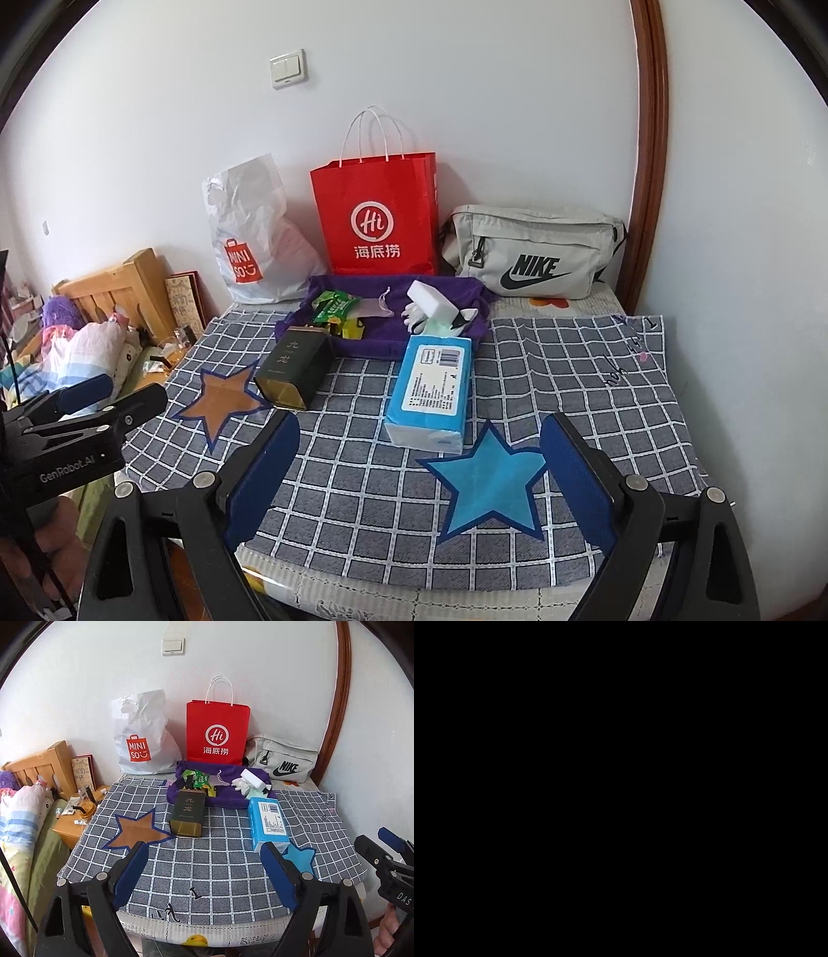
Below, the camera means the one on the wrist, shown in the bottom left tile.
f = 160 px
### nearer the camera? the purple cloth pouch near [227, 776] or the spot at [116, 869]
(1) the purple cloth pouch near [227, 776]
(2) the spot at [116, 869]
2

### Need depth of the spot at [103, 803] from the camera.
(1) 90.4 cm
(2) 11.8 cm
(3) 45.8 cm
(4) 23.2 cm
3

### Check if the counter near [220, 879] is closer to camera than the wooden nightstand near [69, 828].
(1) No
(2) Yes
2

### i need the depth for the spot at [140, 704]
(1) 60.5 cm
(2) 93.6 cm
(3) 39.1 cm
3

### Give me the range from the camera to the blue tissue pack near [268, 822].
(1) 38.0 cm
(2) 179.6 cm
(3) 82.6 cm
1

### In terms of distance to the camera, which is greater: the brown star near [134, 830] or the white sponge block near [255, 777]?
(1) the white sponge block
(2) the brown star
1

